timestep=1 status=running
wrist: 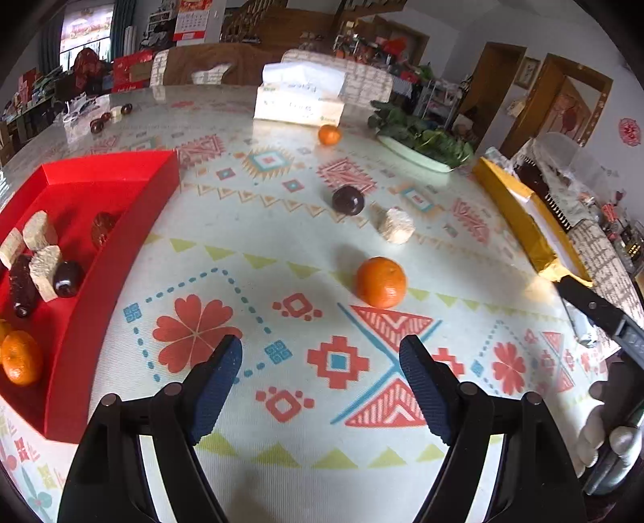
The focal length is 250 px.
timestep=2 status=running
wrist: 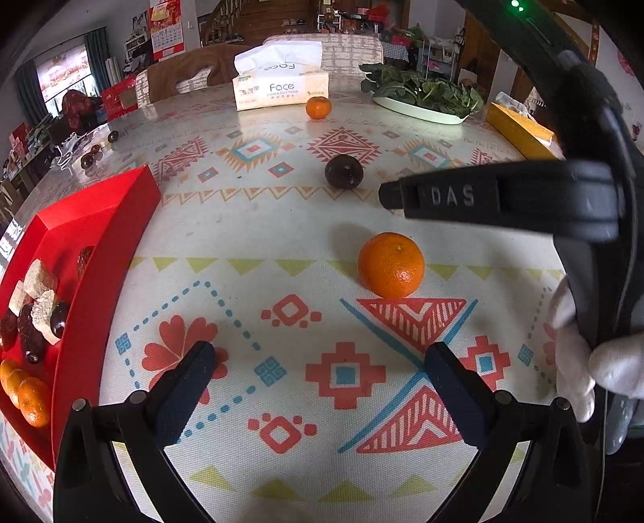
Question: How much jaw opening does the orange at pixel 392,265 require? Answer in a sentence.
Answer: The orange at pixel 392,265 has a width of 0.035 m.

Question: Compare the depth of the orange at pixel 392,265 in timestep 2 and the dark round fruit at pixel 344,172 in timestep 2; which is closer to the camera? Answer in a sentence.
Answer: Between the orange at pixel 392,265 in timestep 2 and the dark round fruit at pixel 344,172 in timestep 2, the lens is nearest to the orange.

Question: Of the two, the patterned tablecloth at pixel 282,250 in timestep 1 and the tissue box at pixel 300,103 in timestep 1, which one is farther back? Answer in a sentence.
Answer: Between the patterned tablecloth at pixel 282,250 in timestep 1 and the tissue box at pixel 300,103 in timestep 1, the object deeper in the scene is the tissue box.

